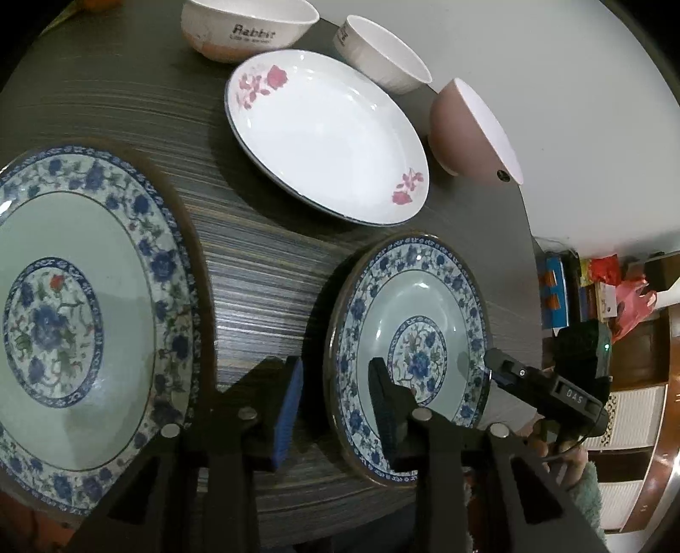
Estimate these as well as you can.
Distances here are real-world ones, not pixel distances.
Judging from the image, how far is pixel column 172, row 314 from pixel column 294, row 323?
=> ~6.6 cm
Camera distance of pixel column 294, row 323?
=> ~14.3 cm
whether pixel column 188, row 123 is farther from the viewer than pixel column 199, row 387
Return a boolean.
=> true
Compare the depth of pixel column 307, row 253 and pixel column 497, row 196. Which is farther?
=> pixel column 497, row 196
Farther one, pixel column 172, row 314 or pixel column 509, row 348?
=> pixel column 509, row 348
What's the distance between pixel column 497, row 196 and pixel column 509, row 348?
=> ~26.6 cm
